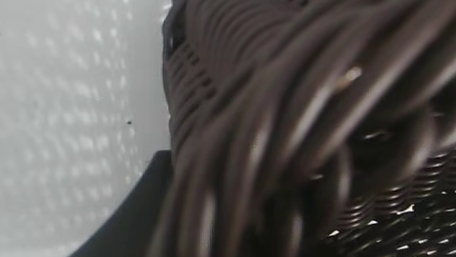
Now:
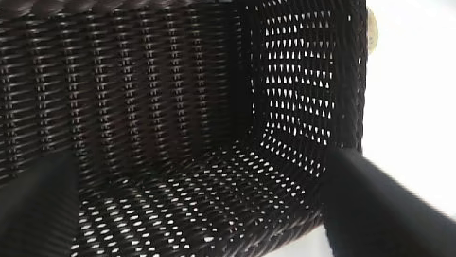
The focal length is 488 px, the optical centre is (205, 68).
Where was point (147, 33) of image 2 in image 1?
out of view
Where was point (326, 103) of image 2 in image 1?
out of view
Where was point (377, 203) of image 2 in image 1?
on the gripper
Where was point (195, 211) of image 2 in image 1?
out of view
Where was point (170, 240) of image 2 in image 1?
out of view
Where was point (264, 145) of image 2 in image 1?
out of view
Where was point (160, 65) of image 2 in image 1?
out of view
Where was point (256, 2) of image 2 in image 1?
out of view
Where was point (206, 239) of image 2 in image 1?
out of view
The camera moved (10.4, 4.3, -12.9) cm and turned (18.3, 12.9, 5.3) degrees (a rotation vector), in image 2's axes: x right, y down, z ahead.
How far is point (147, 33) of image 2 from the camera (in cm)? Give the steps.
Same point in image 1: out of view, so can't triangulate
Depth by eye ≈ 31.1 cm
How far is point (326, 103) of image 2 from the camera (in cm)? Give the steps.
Same point in image 1: out of view, so can't triangulate
Depth by eye ≈ 31.2 cm
